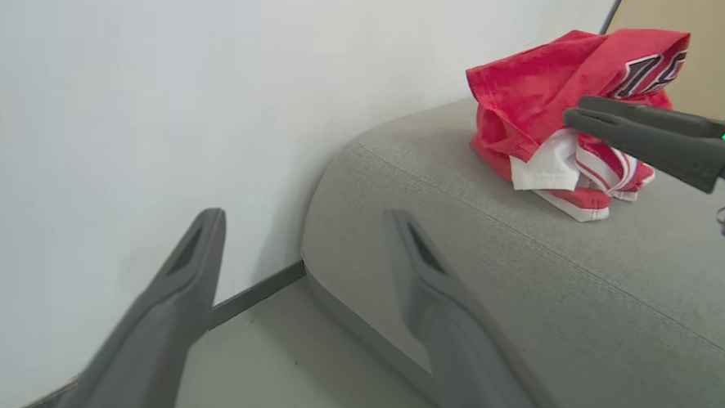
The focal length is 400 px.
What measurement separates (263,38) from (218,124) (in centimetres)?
10.8

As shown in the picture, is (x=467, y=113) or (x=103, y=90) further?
(x=467, y=113)

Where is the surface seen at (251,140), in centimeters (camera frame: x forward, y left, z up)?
(48.0, 13.6, 7.9)

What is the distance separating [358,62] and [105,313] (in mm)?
461

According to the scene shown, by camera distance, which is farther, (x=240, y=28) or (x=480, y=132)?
(x=480, y=132)

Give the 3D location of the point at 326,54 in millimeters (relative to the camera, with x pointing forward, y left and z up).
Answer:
(499, 44, 194)

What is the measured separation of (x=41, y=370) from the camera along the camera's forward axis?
412mm

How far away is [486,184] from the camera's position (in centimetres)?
47.1

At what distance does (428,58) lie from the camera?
0.70m

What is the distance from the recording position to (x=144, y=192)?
39.8 cm

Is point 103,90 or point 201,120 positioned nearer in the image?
point 103,90

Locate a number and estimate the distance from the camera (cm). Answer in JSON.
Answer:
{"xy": [657, 70], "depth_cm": 39.6}

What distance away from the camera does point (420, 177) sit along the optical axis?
49.1 centimetres

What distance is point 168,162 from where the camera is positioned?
15.79 inches

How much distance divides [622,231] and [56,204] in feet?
1.81

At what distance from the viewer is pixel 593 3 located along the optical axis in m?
1.32

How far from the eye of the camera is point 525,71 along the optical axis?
0.45 metres

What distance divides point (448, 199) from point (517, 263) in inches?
3.83
